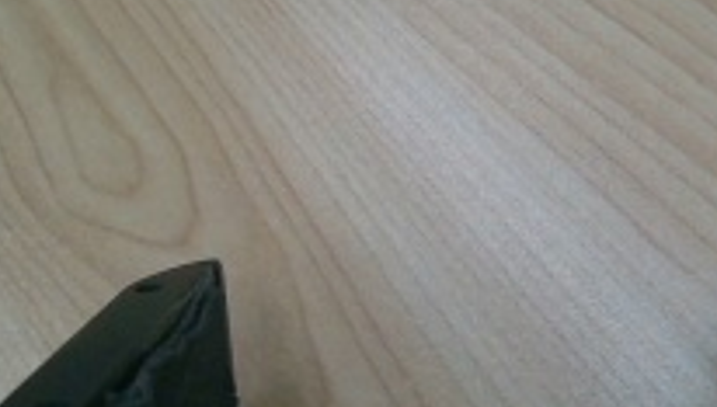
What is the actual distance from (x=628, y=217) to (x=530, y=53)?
37 millimetres

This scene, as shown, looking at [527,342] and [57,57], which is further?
[57,57]

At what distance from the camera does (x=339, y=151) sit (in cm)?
13.2

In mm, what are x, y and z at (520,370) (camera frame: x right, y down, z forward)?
(24, 25, 108)

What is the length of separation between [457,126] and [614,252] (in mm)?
35

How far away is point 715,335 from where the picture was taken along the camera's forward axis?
10.8cm

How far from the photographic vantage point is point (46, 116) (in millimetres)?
140

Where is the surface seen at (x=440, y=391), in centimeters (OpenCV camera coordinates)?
(1.2, 2.7, 10.8)

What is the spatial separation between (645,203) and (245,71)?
2.94 inches

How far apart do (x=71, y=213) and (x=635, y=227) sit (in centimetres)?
9.2

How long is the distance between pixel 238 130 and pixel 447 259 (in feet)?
0.144

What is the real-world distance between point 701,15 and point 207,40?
3.69 inches

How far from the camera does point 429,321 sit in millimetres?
114

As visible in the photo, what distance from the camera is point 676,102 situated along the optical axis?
13.1 cm

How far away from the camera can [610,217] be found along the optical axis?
0.395 feet

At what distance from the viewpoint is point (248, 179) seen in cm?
13.0

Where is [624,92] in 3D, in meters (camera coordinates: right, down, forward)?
(0.048, -0.020, 0.133)

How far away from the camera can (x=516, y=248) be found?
119 mm

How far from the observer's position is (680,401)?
4.09 inches

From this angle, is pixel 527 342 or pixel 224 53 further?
pixel 224 53
